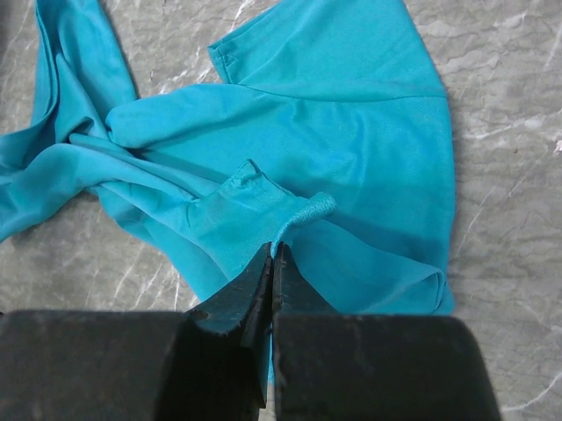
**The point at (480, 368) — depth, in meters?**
0.03

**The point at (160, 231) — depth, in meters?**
0.30

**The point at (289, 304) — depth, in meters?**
0.08

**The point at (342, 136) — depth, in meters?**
0.25

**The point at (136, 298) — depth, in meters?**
0.34

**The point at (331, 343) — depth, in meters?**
0.03

